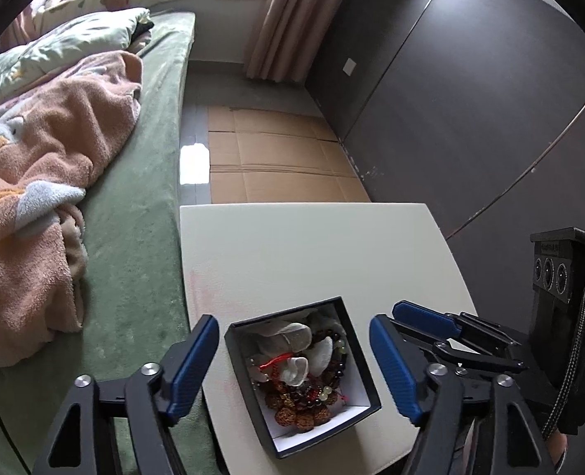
Operator: How much distance separates the camera from the floor at x=194, y=157?
Robot: around 92.7 cm
Operator: distance from camera to the point at x=272, y=168?
Robot: around 102.0 cm
Operator: Would you say the point at x=346, y=78 lies more than 60 cm from where the camera is?
Robot: yes
